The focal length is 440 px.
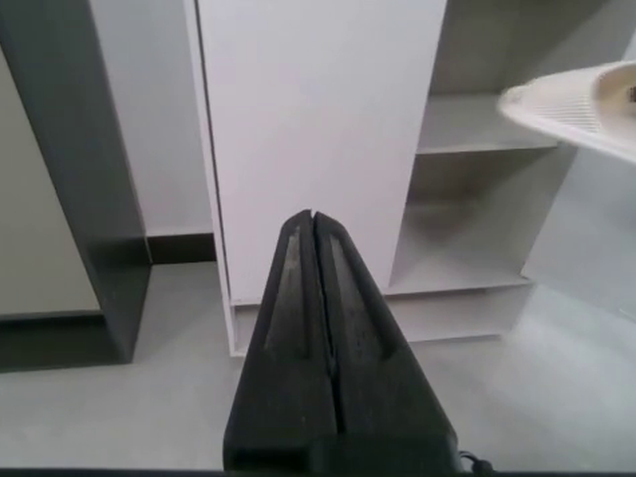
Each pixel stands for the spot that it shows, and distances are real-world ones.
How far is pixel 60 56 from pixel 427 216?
2.101 feet

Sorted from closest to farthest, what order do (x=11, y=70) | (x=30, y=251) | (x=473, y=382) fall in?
1. (x=11, y=70)
2. (x=30, y=251)
3. (x=473, y=382)

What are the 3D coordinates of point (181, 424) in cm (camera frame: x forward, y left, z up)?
(64.8, 20.8, -28.3)

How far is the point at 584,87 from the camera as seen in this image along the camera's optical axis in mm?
397

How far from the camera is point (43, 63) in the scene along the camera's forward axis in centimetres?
47.2

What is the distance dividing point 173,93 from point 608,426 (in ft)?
2.824

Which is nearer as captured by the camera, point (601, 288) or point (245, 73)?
point (245, 73)

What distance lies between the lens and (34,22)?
45.4 centimetres

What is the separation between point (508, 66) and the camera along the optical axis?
78.8cm

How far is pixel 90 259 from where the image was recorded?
1.914 ft

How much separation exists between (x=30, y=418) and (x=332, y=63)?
67.0 cm

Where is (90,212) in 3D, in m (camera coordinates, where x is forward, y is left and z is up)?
(0.594, 0.322, 0.037)

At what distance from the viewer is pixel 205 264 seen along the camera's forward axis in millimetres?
926

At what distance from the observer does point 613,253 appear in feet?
2.128

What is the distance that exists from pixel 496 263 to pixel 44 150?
686mm

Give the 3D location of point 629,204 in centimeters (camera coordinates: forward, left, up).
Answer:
(60.9, -40.5, 4.4)

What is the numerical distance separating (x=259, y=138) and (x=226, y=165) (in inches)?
2.08

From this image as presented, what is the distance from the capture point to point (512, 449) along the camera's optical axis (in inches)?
26.26

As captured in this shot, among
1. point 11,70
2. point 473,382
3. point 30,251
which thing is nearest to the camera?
point 11,70

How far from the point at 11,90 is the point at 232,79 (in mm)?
231

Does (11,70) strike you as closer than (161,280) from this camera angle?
Yes

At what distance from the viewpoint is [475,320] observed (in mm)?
814

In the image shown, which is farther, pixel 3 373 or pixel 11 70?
pixel 3 373
